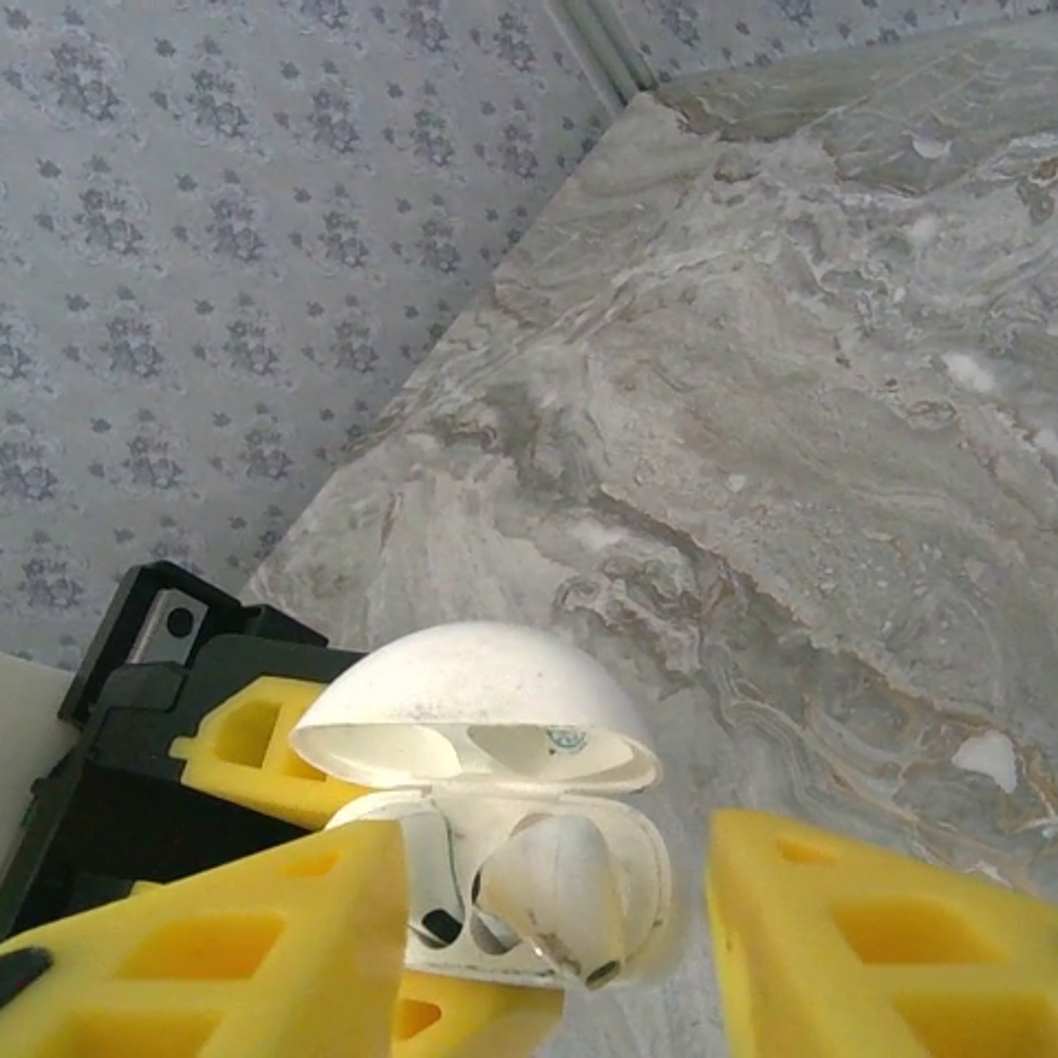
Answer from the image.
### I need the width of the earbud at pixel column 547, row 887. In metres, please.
0.017 m

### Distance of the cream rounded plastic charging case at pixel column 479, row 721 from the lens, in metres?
0.097 m

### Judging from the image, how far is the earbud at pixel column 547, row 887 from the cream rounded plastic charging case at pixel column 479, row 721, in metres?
0.020 m

